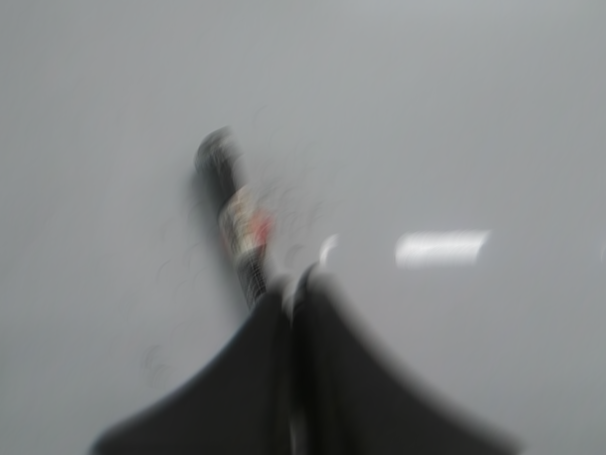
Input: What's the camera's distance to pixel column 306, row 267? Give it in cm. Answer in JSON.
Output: {"answer_cm": 33}
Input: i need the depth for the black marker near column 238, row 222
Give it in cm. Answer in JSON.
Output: {"answer_cm": 30}
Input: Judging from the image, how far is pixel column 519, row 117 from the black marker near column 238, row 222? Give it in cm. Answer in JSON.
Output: {"answer_cm": 21}
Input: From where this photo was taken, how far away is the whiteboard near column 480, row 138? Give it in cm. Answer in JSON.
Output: {"answer_cm": 34}
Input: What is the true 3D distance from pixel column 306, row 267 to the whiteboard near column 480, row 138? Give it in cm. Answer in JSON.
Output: {"answer_cm": 15}
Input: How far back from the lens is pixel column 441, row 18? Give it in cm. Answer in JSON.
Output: {"answer_cm": 35}
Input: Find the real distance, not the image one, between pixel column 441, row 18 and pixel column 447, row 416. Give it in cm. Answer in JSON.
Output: {"answer_cm": 34}
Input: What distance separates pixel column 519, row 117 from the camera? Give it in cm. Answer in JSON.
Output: {"answer_cm": 34}
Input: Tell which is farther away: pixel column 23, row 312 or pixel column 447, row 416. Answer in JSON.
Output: {"answer": "pixel column 23, row 312"}
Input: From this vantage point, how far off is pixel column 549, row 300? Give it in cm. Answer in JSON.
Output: {"answer_cm": 33}
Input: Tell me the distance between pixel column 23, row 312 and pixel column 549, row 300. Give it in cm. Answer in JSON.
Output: {"answer_cm": 34}
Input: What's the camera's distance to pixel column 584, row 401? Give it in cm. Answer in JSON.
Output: {"answer_cm": 32}
